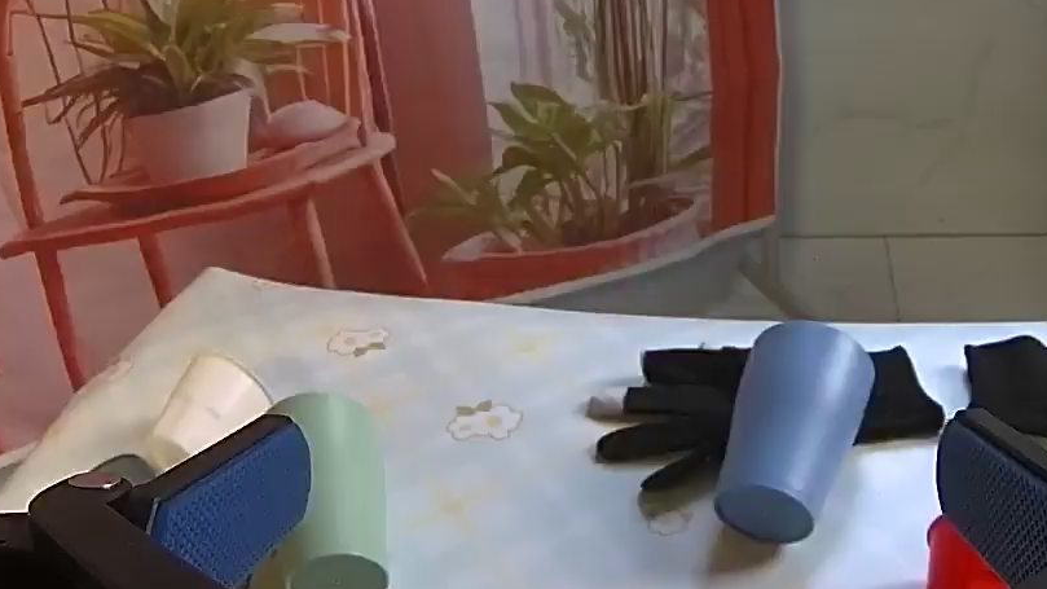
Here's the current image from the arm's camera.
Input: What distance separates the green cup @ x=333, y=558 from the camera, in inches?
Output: Its depth is about 15.9 in.
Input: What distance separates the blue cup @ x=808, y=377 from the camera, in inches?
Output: Its depth is about 18.5 in.
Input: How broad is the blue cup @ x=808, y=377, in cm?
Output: About 6.0 cm, judging by the image.
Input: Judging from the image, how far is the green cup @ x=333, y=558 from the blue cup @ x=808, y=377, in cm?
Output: They're about 24.6 cm apart.
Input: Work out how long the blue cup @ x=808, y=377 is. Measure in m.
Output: Best guess, 0.114 m.
